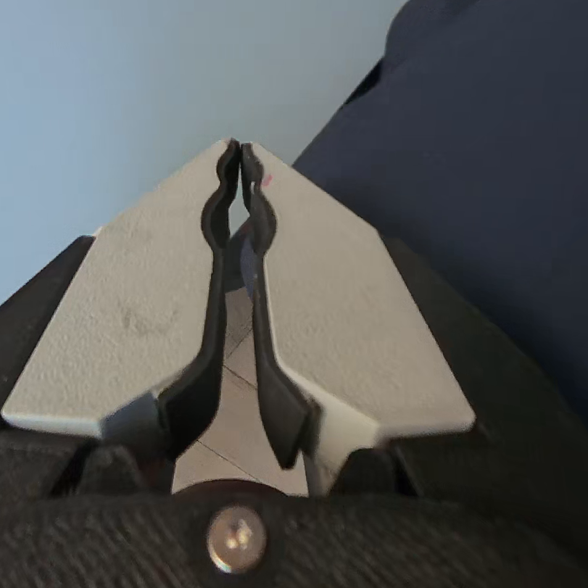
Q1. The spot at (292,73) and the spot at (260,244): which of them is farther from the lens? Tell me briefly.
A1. Looks like the spot at (292,73).

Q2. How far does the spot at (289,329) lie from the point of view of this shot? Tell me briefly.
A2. Close to 80 millimeters.

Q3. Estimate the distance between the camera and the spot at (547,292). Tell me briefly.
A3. About 142 millimeters from the camera.

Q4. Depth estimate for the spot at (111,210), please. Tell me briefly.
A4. Looks like 213 millimeters.

